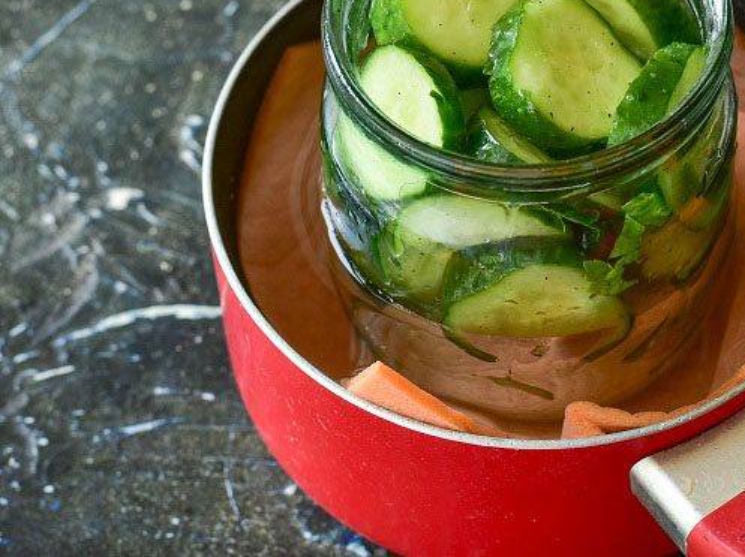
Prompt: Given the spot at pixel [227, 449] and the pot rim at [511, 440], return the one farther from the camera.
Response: the spot at pixel [227, 449]

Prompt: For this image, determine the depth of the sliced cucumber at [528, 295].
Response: 0.437m

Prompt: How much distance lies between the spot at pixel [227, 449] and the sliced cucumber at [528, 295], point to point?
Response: 0.142m

